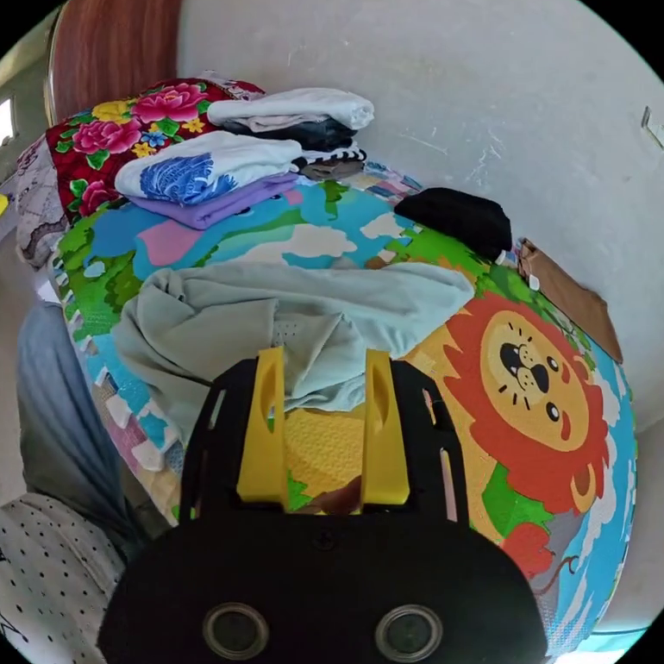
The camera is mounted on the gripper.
> Quick one: depth of the point at (132, 373)? Report lengths in millimetres. Reply in plain English.
Its depth is about 270 mm.
> For this photo, is the point at (434, 231) or the point at (311, 450) closer to the camera? Reply in plain English.
Should be the point at (311, 450).
> Which is farther away in this picture, the point at (523, 222) or the point at (528, 365)? Reply in plain English.
My answer is the point at (523, 222).
> How far away does the point at (424, 145) sit from the point where this was shot? Report lengths in millimetres. Reply in plain English.
That's 821 mm.
> Roughly how far is the point at (134, 447) from the point at (523, 222) in the actual scene? Report lengths in millimetres. Reply in plain English.
My estimate is 1342 mm.
